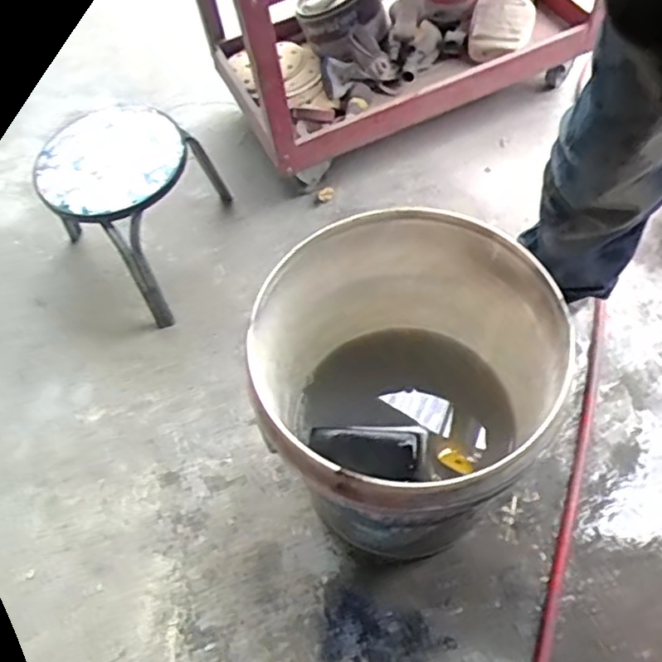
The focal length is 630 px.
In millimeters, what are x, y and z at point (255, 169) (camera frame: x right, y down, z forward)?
(-132, -281, 1106)

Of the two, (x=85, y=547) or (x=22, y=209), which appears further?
(x=22, y=209)

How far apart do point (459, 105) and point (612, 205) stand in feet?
1.84

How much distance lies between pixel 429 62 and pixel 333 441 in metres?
0.72

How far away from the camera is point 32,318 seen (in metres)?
1.03

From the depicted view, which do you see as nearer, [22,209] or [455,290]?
[455,290]

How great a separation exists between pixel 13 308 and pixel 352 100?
0.65 meters

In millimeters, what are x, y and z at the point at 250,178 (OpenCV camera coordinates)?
(-141, -266, 1110)

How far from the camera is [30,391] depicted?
3.160 feet

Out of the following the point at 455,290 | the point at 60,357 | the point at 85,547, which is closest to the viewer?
the point at 455,290

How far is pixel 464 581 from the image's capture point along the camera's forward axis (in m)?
0.80

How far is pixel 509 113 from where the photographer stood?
1147mm

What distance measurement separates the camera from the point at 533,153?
1.17m

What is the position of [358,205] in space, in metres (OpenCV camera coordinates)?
(0.049, -0.223, 1.124)

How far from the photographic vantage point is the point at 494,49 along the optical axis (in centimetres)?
109.2

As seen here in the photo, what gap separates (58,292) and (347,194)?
51.7 cm

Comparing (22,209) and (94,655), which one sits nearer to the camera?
(94,655)

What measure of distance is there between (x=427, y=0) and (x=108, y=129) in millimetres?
585

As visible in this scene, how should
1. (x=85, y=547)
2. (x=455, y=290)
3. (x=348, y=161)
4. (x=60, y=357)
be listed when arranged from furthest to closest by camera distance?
1. (x=348, y=161)
2. (x=60, y=357)
3. (x=85, y=547)
4. (x=455, y=290)

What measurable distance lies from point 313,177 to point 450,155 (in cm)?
24.9

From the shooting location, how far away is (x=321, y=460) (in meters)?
0.53

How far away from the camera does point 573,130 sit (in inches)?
23.95

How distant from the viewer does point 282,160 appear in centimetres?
101.0
